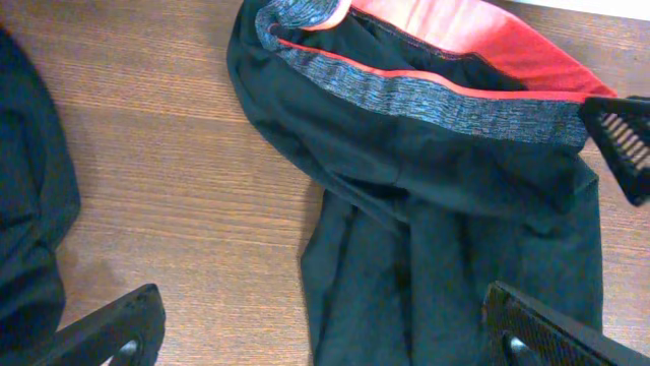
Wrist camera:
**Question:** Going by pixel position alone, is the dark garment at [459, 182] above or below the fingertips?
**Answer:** In the shot, the dark garment at [459, 182] is above the fingertips.

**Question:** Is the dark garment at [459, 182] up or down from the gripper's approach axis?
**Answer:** It's down.

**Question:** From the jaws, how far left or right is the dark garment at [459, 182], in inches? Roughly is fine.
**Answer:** Estimate: 4 inches right.

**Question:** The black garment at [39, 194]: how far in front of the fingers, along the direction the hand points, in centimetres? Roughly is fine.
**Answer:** That'd be 15 centimetres.

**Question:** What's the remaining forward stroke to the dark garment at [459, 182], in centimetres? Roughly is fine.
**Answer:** 18 centimetres or so.

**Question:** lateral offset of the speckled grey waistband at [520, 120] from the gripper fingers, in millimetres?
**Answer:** My estimate is 172 millimetres right.

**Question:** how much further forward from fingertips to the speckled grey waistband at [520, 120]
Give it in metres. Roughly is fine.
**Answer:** The speckled grey waistband at [520, 120]: 0.21 metres.

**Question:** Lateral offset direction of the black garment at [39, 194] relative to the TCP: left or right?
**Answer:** Should be left.

